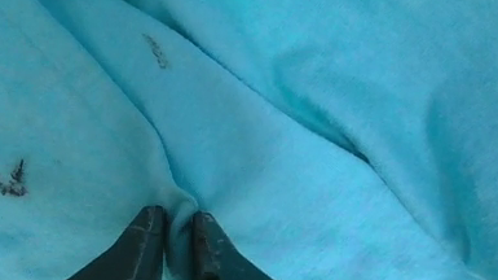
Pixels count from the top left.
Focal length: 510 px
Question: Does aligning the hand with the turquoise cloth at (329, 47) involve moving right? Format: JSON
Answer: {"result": true}

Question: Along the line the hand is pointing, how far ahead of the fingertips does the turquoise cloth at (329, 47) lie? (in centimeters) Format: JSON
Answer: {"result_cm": 2.5}

